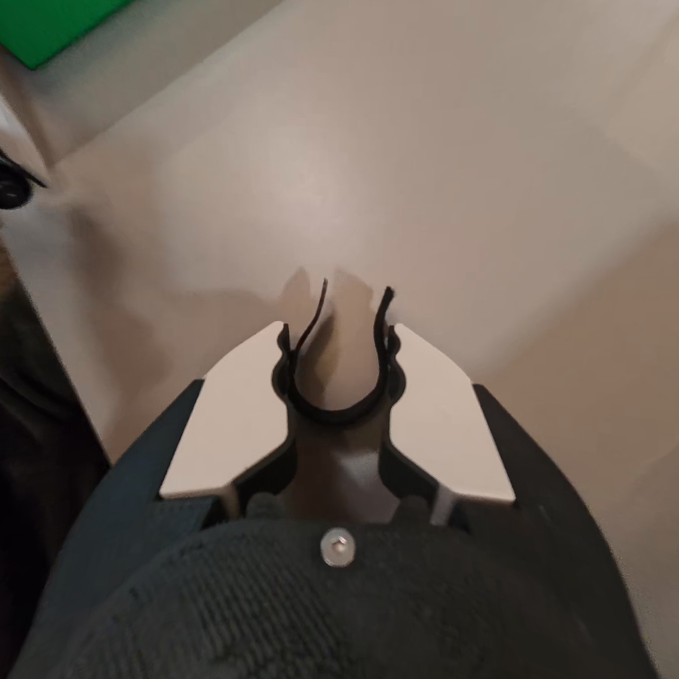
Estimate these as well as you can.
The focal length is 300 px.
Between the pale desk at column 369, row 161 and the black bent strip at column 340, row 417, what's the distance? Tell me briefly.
Just about 0.145 metres.
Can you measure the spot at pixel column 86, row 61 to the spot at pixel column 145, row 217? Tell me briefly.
They're about 0.145 metres apart.
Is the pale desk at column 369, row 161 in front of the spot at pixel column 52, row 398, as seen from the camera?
yes
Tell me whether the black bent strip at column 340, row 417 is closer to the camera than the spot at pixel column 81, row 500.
yes
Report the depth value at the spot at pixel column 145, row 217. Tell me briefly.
0.184 metres or so.
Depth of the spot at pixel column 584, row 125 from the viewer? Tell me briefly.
About 0.160 metres.
